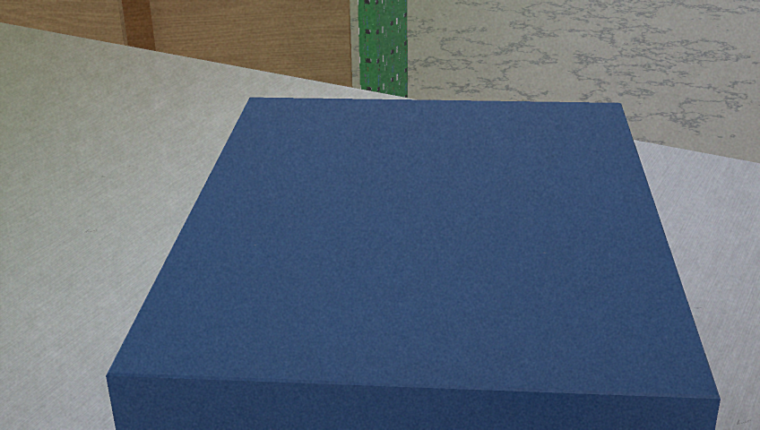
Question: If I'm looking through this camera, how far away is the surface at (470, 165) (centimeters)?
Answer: 47 cm

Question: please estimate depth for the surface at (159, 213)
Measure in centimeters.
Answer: 49 cm

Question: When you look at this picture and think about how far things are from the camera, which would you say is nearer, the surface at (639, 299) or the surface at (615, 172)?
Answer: the surface at (639, 299)

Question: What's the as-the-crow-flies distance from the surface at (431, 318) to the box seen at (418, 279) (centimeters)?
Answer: 3 cm

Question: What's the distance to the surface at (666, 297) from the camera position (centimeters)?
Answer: 37 cm

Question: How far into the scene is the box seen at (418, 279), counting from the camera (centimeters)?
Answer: 38 cm

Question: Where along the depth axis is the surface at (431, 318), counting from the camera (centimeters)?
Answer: 36 cm

